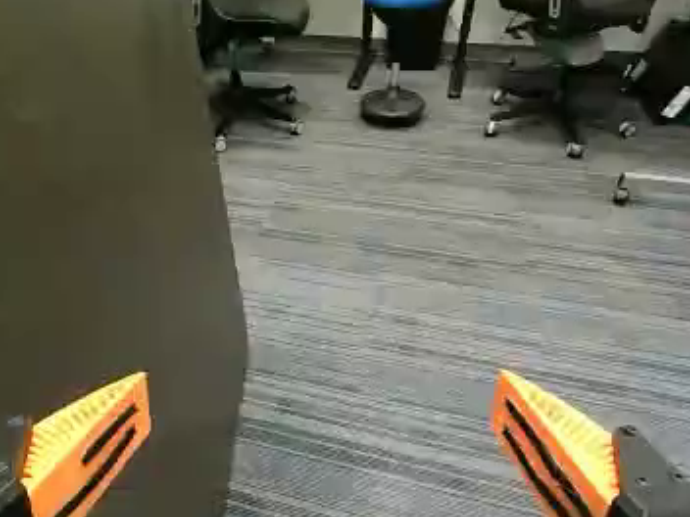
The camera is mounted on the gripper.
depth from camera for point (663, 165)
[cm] 206.7 cm from the camera.
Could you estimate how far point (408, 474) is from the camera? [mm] Close to 1036 mm.
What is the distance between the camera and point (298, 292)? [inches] I'd estimate 57.1 in.
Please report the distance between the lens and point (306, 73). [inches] Depth: 111.4 in.
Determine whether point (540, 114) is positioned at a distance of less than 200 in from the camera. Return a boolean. true
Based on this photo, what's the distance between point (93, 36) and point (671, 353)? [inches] roughly 58.8 in
